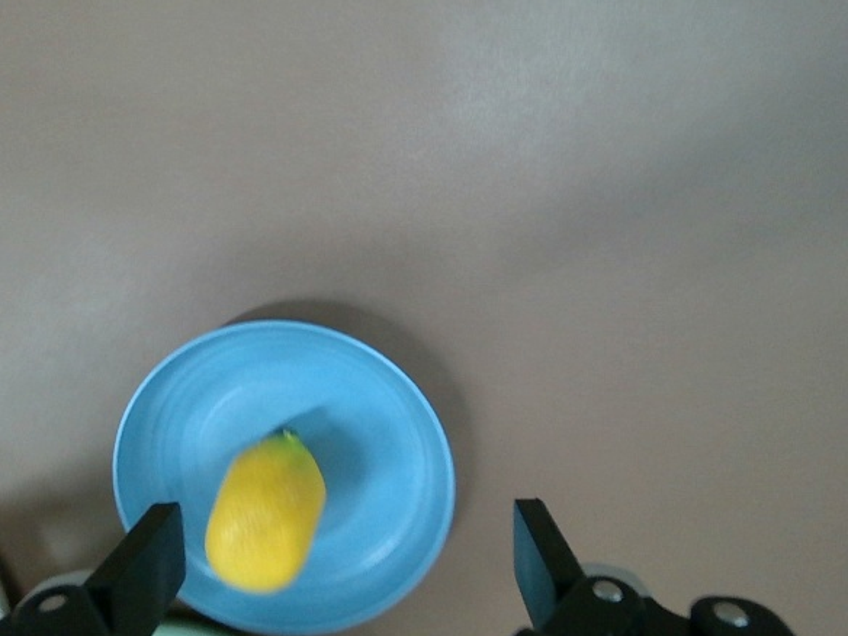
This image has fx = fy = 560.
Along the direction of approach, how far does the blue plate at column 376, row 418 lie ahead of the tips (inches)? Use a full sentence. In the gripper's forward direction, the gap from the tips to the blue plate at column 376, row 418 measures 7 inches.
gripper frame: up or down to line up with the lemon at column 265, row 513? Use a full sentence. For pointing at the lemon at column 265, row 513, the required vertical shift in the gripper frame is down.
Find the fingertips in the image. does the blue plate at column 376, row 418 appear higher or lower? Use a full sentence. The blue plate at column 376, row 418 is higher in the image.
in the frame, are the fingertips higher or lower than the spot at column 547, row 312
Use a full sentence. The fingertips are lower in the frame.
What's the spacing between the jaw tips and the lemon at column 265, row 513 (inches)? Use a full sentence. From the fingertips, the distance to the lemon at column 265, row 513 comes to 6 inches.
